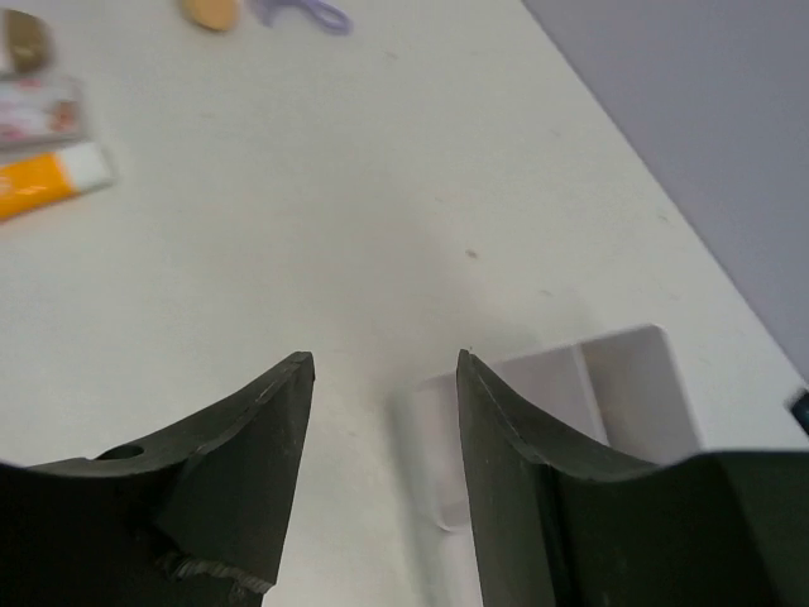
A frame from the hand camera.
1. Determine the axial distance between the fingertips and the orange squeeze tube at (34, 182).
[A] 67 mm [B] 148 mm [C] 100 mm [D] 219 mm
D
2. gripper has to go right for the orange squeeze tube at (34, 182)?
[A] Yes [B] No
B
